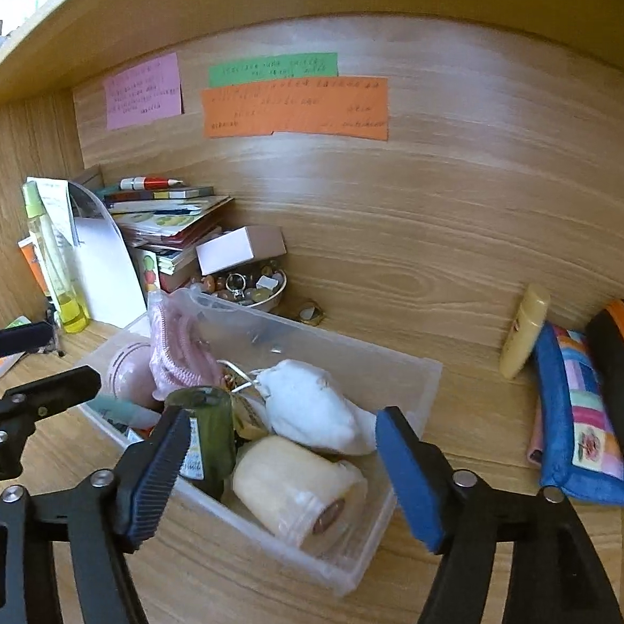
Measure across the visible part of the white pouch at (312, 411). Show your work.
Real span ≈ 5.0 cm
Edges: (299, 443), (329, 373)
Apparent span = sqrt((329 - 299)^2 + (443 - 373)^2) = 76 px
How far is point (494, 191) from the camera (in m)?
0.24
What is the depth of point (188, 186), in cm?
38.9
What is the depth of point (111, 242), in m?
0.32
